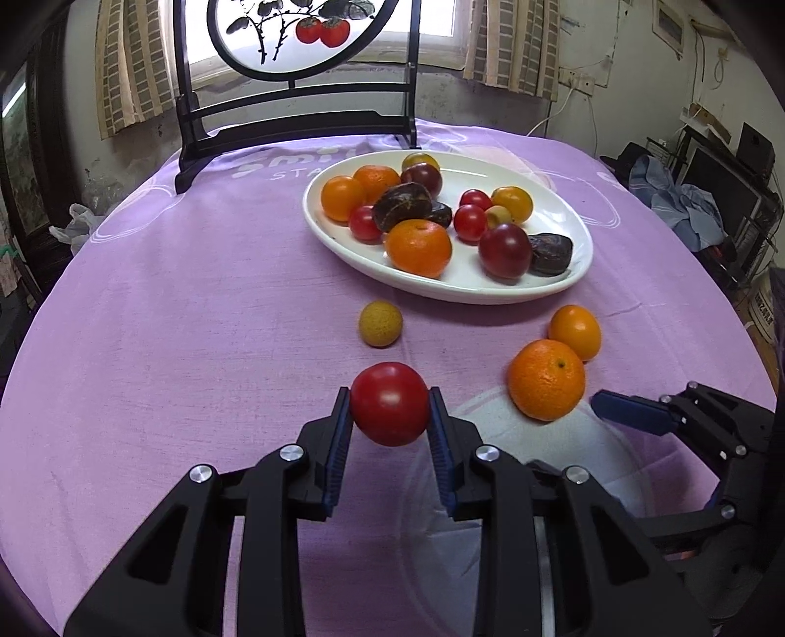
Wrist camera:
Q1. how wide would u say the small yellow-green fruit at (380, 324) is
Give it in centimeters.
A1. Looks like 2.5 centimeters.

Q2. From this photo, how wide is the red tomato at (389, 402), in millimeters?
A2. Just about 28 millimeters.

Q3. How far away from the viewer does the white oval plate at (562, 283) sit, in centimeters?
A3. Approximately 16.5 centimeters.

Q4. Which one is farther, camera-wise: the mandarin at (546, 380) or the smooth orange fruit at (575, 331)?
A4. That's the smooth orange fruit.

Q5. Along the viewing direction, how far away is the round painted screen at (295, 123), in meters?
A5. Around 0.362 meters.

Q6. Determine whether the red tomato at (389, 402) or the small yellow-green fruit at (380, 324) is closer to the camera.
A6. The red tomato, I think.

